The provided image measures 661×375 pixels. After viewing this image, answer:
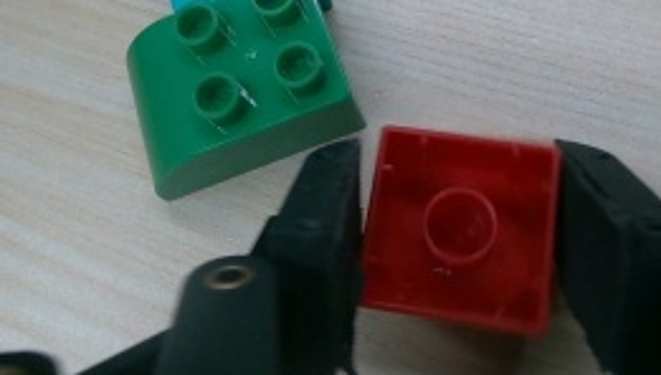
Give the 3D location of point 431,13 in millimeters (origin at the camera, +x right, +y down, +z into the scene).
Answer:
(24, -41, 126)

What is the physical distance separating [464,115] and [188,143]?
0.058 metres

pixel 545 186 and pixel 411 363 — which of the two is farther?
pixel 411 363

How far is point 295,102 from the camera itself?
4.21 inches

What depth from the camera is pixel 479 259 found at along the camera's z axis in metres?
0.082

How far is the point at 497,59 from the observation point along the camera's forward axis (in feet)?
0.395

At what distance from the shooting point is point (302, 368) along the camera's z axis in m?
0.077

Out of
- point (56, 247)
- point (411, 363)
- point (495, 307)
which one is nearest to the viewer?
point (495, 307)

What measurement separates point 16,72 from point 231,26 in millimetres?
66

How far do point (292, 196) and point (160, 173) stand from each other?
0.044m

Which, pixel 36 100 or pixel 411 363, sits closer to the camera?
pixel 411 363

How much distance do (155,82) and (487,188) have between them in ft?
0.231

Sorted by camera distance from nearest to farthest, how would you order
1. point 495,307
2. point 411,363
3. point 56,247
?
point 495,307, point 411,363, point 56,247

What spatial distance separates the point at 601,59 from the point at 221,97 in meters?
0.082

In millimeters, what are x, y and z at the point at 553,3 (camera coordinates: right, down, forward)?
(52, -43, 120)

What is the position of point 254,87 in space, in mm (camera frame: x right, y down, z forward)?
(-14, -20, 109)

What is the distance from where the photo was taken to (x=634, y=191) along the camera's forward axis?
73 millimetres

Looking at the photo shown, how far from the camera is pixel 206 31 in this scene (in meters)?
0.113

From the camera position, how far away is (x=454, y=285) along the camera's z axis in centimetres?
8.6

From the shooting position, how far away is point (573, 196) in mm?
80

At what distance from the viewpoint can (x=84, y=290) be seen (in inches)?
5.06

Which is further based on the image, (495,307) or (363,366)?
(363,366)

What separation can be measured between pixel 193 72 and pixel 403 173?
0.049 metres
